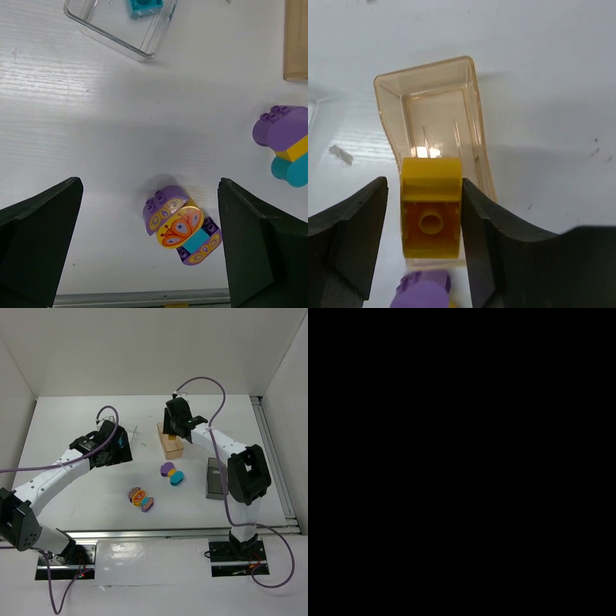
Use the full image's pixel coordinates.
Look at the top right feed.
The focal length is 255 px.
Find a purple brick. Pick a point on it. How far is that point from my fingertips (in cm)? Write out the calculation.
Where the fingertips would meet: pixel (422, 183), depth ≈ 14.9 cm
Purple brick: pixel (421, 289), depth ≈ 23.7 cm
Ahead = object depth − fingertip depth = 23.7 − 14.9 = 8.8 cm
Right of the fingertips ≈ -0.4 cm
Down from the fingertips ≈ 11.1 cm
Straight-line distance = √(ahead² + right² + down²) = √(8.8² + (-0.4)² + 11.1²) = 14.2 cm
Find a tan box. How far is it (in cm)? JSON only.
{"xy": [439, 107], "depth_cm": 25.9}
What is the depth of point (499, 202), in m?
0.254
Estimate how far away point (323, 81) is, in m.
0.277
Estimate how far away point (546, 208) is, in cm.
24.7
